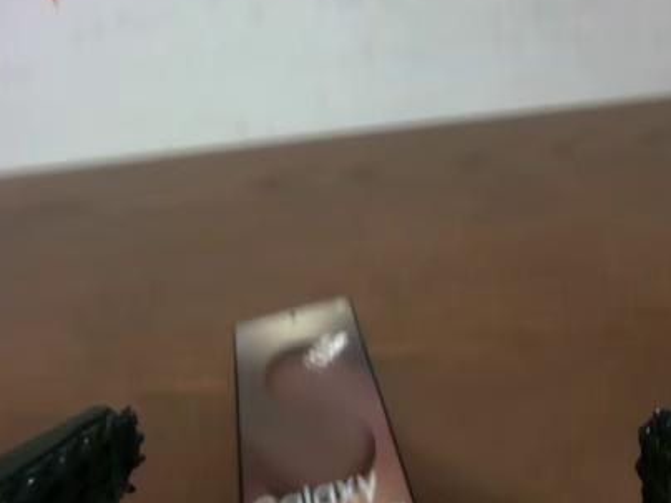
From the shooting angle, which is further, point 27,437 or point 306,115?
point 306,115

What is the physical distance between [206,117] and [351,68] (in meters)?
0.163

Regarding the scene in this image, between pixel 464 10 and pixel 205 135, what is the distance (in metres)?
0.306

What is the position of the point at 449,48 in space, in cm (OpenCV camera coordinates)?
(12.2, -21.7, 56.6)

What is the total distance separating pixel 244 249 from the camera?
43.7 cm

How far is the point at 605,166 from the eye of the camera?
485 mm

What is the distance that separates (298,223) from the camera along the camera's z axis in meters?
0.462

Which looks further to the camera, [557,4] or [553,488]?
[557,4]

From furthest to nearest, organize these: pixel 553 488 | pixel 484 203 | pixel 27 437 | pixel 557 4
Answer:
pixel 557 4 → pixel 484 203 → pixel 27 437 → pixel 553 488

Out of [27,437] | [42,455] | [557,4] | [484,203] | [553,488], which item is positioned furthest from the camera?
[557,4]

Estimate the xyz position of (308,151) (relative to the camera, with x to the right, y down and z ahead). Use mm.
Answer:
(-28, -106, 578)

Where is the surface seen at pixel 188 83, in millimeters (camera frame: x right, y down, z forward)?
(-150, -173, 571)

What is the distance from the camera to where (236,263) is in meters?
0.425

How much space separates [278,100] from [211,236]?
0.200 m

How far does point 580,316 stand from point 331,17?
0.384m

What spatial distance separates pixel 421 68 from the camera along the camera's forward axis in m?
0.576

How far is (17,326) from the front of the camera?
0.392 metres

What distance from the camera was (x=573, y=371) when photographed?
0.295 metres

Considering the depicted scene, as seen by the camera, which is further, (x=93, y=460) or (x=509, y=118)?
(x=509, y=118)

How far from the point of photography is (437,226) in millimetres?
432

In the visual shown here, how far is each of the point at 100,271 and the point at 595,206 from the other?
1.315ft

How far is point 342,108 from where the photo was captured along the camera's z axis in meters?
0.595

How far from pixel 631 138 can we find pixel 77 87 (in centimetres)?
56.7
